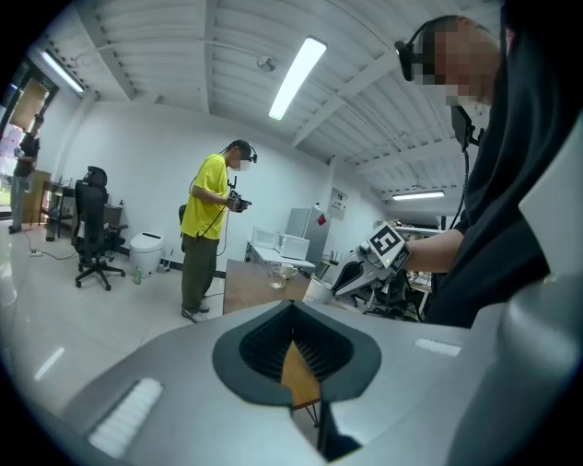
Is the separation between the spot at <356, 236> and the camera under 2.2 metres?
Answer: Nope
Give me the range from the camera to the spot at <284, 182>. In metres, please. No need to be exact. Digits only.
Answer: 2.47
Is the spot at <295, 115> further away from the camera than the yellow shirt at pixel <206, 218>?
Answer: Yep
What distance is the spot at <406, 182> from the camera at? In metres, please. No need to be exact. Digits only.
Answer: 2.71
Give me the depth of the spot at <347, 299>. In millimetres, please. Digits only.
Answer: 2577
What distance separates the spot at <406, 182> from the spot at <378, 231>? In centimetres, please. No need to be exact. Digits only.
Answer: 376
